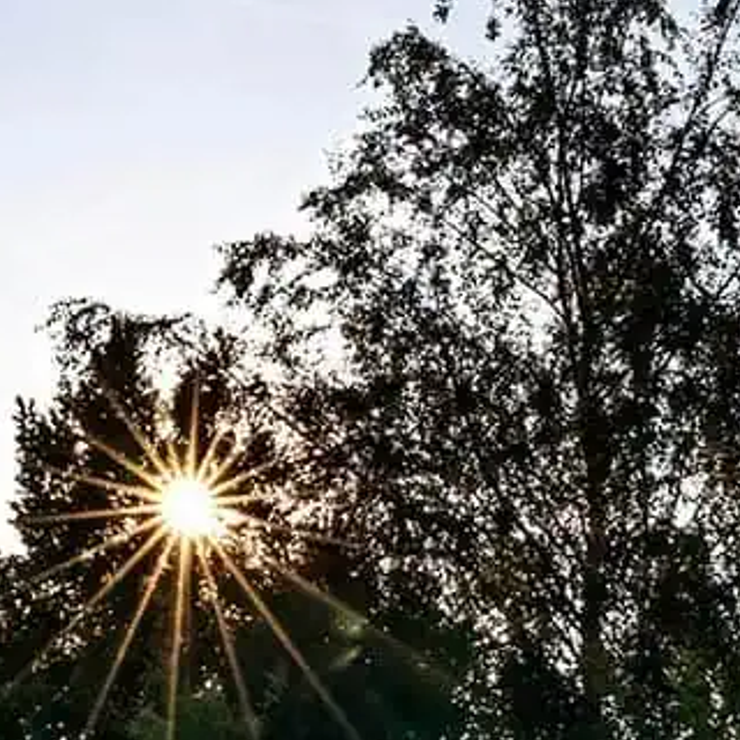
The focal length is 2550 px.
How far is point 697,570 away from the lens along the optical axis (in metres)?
26.0

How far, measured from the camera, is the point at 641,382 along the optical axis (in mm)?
27196

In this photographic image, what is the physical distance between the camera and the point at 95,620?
761 inches

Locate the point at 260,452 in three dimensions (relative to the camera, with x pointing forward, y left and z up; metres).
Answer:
(26.26, 1.13, -0.85)

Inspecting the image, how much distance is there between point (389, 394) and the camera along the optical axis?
27.4 meters

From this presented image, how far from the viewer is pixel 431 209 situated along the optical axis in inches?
1119

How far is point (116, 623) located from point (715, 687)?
7.19 meters

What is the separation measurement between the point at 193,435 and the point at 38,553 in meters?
2.63

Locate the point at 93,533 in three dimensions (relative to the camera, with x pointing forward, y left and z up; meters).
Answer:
(22.90, 2.48, -1.46)

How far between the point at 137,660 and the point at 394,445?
439 inches

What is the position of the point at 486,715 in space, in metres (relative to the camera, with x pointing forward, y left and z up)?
(12.24, -0.56, -1.66)

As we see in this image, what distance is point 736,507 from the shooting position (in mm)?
26959

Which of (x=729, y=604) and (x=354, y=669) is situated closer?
(x=354, y=669)

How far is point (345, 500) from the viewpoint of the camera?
26.9 meters

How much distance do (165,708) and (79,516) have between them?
11.4 m

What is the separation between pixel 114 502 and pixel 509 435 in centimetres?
543

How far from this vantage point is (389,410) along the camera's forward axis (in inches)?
1078

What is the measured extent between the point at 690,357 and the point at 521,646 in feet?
18.1

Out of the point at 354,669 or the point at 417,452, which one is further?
the point at 417,452

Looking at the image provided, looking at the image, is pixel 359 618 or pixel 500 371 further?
pixel 500 371

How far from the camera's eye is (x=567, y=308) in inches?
1102
